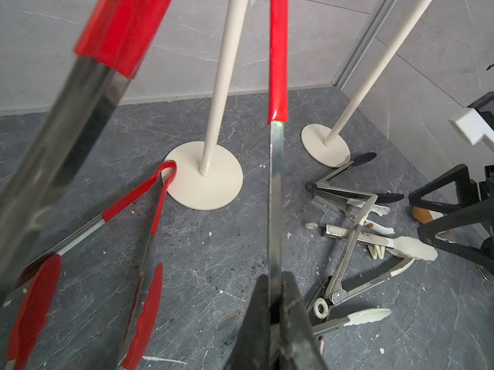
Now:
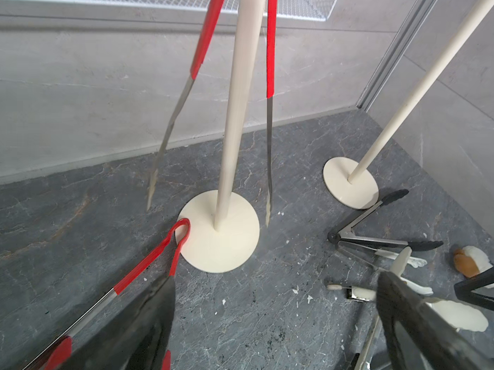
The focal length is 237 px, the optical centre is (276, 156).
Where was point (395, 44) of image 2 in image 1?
[367, 25]
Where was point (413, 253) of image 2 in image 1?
[379, 203]
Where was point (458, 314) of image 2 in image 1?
[413, 248]
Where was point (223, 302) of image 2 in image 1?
[209, 234]
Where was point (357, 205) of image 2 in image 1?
[331, 164]
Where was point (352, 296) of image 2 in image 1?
[326, 233]
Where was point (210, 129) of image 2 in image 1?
[193, 89]
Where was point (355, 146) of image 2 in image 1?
[330, 116]
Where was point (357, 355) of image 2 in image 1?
[330, 277]
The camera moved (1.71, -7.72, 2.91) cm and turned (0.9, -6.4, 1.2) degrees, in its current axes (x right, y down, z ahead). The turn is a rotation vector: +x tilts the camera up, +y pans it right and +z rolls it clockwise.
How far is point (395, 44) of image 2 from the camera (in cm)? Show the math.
Same point in image 1: (367, 25)
Lens distortion: small, but non-square pixels can throw off triangulation
Estimated depth ≈ 68.1 cm
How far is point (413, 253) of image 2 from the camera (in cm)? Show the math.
Same point in image 1: (379, 203)
Lens distortion: small, but non-square pixels can throw off triangulation
Estimated depth ≈ 47.8 cm
